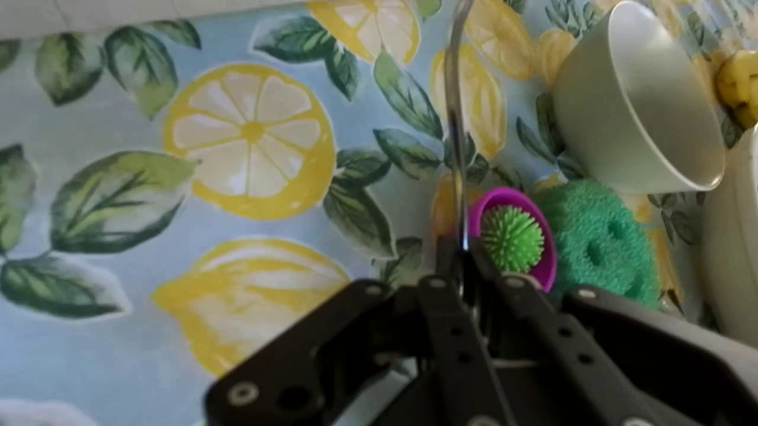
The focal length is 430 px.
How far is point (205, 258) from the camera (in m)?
0.169
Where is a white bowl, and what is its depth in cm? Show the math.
Pixel: (632, 129)
Endpoints: (594, 27), (670, 192)
Size in the image = sqrt((670 - 594)^2 + (192 - 27)^2) = 182 px
Real size ≈ 12.5 cm
Distance from the camera = focal length * real size / size in the image = 430 * 12.5 / 182 = 29.5 cm
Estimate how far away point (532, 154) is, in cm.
30.0
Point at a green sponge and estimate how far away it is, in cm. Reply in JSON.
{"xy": [606, 261], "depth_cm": 24.7}
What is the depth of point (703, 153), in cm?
33.5
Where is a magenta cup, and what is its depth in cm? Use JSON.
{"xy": [504, 196], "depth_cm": 22.6}
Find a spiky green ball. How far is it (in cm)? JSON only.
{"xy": [511, 232], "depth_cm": 22.2}
